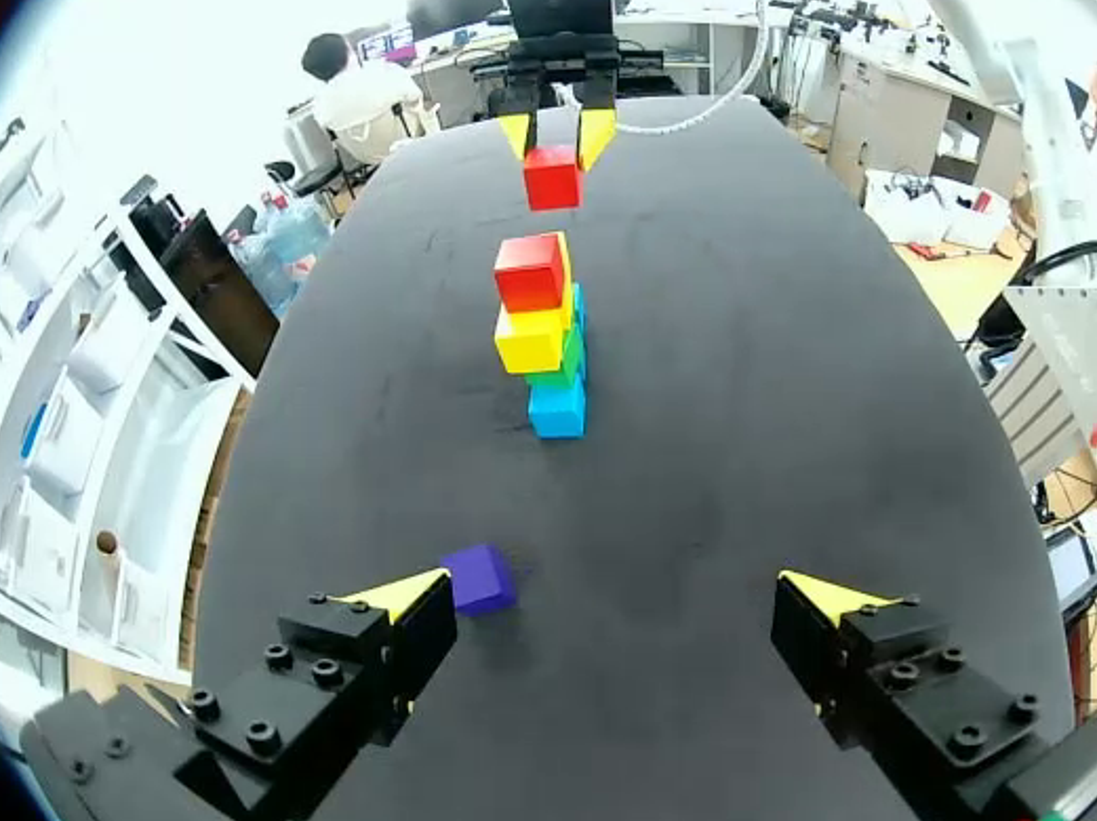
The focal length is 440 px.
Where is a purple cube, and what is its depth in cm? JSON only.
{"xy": [481, 579], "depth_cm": 21.3}
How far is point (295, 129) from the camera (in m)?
1.772
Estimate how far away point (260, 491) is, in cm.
28.4
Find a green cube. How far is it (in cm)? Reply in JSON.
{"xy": [542, 379], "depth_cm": 26.4}
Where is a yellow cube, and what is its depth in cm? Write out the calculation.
Position in the image: (529, 337)
Edge pixels: (498, 346), (563, 330)
Size in the image = √((563 - 498)² + (346 - 330)²) = 67 px
Physical size ≈ 3.6 cm
Distance from the camera = focal length · physical size / size in the image = 440 · 3.6 / 67 = 23.6 cm
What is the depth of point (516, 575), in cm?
24.2
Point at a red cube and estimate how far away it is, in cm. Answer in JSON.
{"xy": [529, 268], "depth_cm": 20.6}
